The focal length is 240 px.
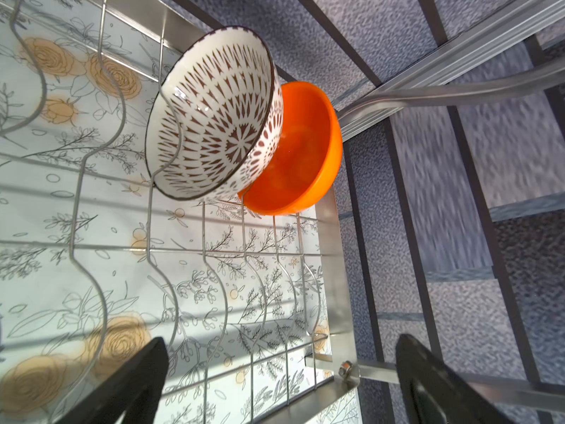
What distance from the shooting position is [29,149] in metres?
0.154

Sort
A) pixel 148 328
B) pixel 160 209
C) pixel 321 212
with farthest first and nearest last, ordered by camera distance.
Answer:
pixel 321 212
pixel 160 209
pixel 148 328

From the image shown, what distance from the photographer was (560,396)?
5.67 inches

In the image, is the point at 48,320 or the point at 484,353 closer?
the point at 48,320

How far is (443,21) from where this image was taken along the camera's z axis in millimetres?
311

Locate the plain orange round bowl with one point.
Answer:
[301, 154]

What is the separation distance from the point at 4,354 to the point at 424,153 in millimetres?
480

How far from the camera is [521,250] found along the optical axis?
0.942ft

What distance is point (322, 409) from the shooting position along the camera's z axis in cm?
19.4

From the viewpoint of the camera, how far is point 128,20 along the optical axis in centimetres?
17.9

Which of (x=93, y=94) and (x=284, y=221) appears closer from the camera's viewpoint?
(x=93, y=94)

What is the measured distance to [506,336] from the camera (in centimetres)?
28.8

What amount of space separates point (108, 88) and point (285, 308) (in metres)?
0.266

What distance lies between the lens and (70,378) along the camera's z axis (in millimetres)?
142

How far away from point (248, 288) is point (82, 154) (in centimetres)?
17.8

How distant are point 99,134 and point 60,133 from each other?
0.023 m

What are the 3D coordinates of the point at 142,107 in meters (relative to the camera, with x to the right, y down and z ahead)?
(-0.127, -0.089, 0.215)

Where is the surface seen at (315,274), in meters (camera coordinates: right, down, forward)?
(0.047, 0.082, 0.335)
